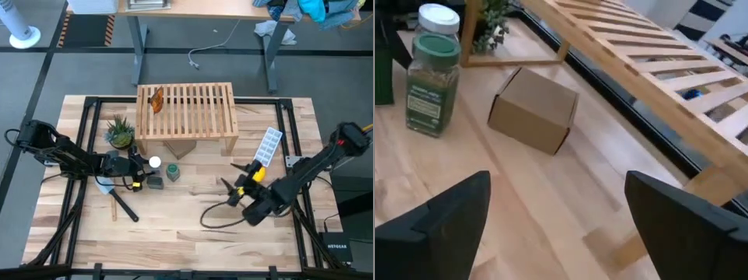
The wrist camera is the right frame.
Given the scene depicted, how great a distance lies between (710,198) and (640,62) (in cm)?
12.4

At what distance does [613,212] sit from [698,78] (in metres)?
0.181

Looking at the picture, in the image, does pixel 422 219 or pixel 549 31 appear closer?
pixel 422 219

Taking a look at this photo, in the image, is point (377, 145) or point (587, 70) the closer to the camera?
point (377, 145)

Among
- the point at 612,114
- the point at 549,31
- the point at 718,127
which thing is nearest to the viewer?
the point at 718,127

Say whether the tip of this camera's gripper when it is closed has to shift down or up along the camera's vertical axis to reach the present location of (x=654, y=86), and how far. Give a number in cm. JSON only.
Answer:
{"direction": "up", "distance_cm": 6.0}

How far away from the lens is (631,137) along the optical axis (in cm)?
47.6

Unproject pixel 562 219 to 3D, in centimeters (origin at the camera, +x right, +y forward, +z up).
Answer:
(0.0, 28.4, -8.9)

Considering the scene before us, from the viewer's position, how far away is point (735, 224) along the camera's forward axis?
0.215 ft

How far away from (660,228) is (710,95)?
0.205 meters

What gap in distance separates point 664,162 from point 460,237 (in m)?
0.444

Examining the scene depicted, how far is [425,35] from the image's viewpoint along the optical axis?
0.783 ft

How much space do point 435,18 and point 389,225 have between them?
0.291 metres

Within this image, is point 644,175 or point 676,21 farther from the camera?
point 676,21

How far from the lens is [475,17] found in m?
0.370

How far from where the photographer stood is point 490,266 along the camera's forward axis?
8.58 inches

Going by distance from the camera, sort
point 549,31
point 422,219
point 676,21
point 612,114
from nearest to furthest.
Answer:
point 422,219 → point 612,114 → point 549,31 → point 676,21

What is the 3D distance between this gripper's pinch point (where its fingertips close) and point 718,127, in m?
0.143

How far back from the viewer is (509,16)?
2.176ft

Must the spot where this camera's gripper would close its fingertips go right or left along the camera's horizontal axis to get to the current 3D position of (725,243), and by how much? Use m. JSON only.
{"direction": "right", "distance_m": 0.038}

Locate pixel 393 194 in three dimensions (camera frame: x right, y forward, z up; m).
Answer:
(-0.158, 0.223, -0.052)

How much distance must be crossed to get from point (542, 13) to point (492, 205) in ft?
0.683

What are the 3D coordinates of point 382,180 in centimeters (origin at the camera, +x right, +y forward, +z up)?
(-17.2, 22.8, -4.0)

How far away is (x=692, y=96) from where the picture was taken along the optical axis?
22.4cm

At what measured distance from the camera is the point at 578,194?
1.053 feet

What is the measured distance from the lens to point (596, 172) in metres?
0.366

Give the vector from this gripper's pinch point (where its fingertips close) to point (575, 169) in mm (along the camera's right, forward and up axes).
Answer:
(18, 242, -23)
